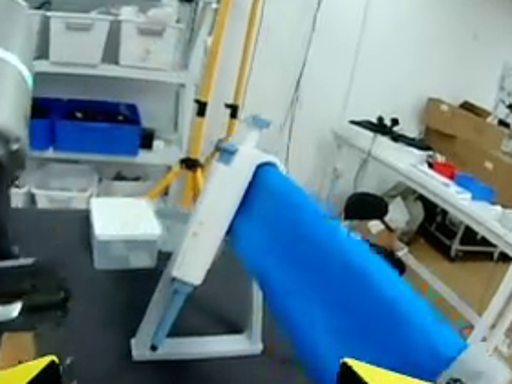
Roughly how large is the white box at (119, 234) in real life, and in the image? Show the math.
Actual size ≈ 10.5 cm
Endpoints: (92, 234), (161, 234)
Apparent size = 161 − 92 = 69 px
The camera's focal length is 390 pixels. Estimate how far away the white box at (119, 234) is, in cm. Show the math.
Distance from the camera = focal length × actual size / apparent size = 390 × 10.5 / 69 = 59.3 cm
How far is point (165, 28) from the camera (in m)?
1.55
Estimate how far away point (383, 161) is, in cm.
199.0
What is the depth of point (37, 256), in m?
0.58
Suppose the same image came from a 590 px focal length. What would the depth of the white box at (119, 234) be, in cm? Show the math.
Distance from the camera = focal length × actual size / apparent size = 590 × 10.5 / 69 = 89.8 cm
